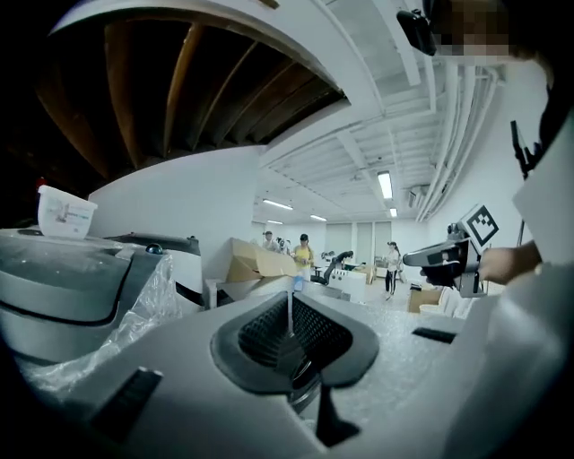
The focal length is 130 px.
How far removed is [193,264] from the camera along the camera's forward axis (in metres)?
0.793

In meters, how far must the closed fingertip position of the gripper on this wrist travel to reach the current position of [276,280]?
0.911

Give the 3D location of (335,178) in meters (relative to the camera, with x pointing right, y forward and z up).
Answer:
(1.050, 2.761, 1.063)

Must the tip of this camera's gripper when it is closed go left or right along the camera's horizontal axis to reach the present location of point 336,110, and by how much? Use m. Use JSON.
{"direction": "right", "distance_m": 0.450}

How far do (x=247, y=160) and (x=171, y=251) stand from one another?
1.428 m

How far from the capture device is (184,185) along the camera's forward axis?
43.20 inches

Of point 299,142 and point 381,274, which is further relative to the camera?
point 381,274

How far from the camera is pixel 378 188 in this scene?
8.912 feet

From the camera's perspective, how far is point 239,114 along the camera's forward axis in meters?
0.839

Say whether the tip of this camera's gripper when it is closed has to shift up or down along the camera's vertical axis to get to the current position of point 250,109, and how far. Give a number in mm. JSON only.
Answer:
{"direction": "up", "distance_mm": 1069}

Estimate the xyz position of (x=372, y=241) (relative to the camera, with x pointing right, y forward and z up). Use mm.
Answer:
(3454, 4960, -576)

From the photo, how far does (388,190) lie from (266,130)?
234.8 cm

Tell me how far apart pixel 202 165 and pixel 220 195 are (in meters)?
0.382

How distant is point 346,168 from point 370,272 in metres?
3.900

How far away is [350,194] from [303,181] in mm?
1462

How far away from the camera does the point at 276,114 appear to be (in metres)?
1.105

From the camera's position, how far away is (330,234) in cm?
577.8

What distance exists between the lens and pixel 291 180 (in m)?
3.015

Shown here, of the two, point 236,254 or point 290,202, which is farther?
point 290,202

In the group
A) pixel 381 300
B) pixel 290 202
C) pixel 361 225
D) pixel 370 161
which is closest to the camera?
pixel 370 161

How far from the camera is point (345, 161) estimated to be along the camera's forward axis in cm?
210.7

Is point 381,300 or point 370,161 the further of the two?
point 381,300

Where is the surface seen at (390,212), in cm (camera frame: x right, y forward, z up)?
(340.1, 383.0, 51.3)

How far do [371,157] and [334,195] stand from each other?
191.0 centimetres

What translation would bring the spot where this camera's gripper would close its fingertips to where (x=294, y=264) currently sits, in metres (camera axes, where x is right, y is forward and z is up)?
(0.067, 1.318, -0.342)

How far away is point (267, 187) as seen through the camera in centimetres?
350.9

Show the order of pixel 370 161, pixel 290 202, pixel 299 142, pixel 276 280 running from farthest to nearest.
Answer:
1. pixel 290 202
2. pixel 370 161
3. pixel 299 142
4. pixel 276 280
